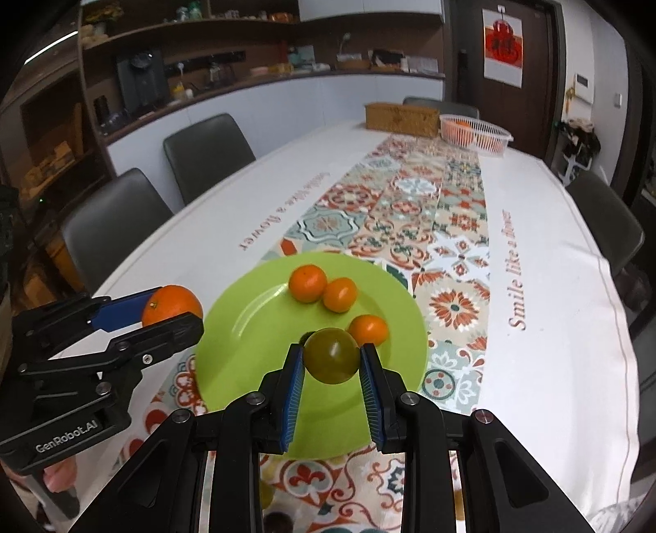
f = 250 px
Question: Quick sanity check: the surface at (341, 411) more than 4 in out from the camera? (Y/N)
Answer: Y

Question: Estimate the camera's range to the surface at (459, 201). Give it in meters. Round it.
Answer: Roughly 0.40 m

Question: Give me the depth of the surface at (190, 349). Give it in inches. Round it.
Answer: Roughly 9 in

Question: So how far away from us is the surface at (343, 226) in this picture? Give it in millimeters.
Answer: Roughly 368 mm

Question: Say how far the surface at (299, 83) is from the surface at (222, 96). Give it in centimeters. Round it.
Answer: Roughly 66 cm

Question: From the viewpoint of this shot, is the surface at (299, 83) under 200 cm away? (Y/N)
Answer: Y

